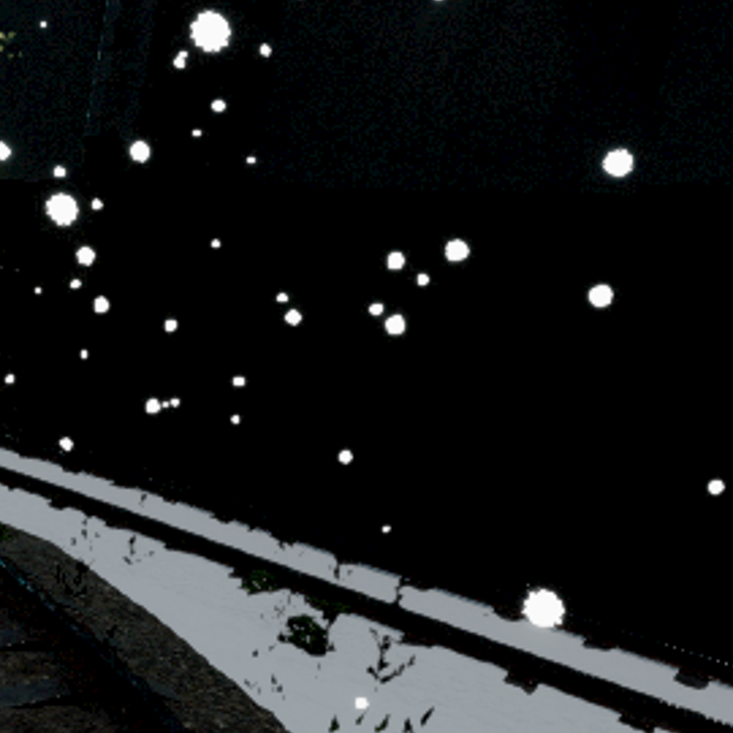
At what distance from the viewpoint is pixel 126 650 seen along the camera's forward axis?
5.46 meters

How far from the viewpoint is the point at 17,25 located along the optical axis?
708 inches

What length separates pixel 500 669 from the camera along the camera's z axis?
697 cm

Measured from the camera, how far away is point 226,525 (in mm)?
10473

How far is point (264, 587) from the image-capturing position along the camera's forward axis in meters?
7.66

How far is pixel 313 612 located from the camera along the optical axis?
7.49 metres

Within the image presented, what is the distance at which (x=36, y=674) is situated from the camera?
470 centimetres

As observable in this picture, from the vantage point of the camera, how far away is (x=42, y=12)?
17.6 metres

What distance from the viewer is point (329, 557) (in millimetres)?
9979
